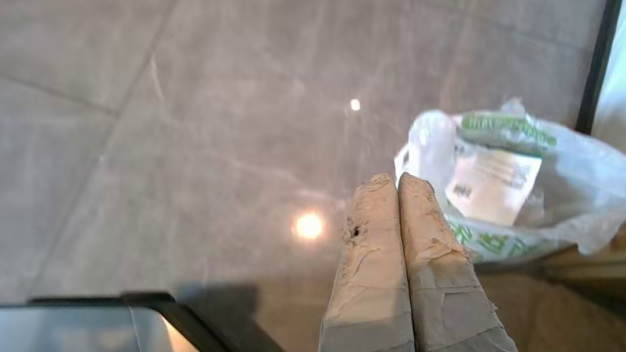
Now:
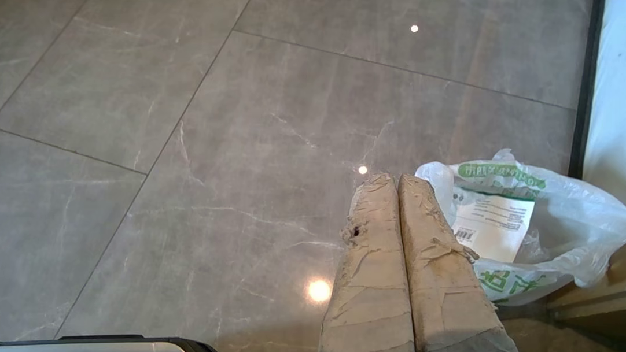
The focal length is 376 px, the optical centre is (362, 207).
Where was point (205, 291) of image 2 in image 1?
[189, 242]
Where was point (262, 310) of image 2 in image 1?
[249, 262]
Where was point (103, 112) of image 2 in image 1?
[61, 39]
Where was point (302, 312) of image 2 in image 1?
[290, 266]
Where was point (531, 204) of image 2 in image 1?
[538, 162]
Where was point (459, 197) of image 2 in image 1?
[460, 150]
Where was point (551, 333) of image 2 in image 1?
[542, 290]
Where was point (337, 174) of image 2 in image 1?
[327, 118]
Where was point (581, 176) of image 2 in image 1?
[591, 125]
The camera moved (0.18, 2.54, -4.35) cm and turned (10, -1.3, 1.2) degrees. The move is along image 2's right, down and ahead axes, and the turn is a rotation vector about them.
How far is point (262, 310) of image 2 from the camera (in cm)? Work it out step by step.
Same point in image 1: (249, 262)
Lens distortion: small
Corrected for the turn = (249, 262) rotated by (-10, 1.3, -1.2) degrees = (256, 333)
Disparity in y = 333 - 310 = 23 px
Pixels from centre = 333 - 207 = 126 px
Depth = (focal length · move down - pixels from centre · move ahead) / disparity = (376 · 2.54 - 126 · (-4.35)) / 23 = (955.04 - (-548.1)) / 23 = 1503.14 / 23 = 65.4 cm
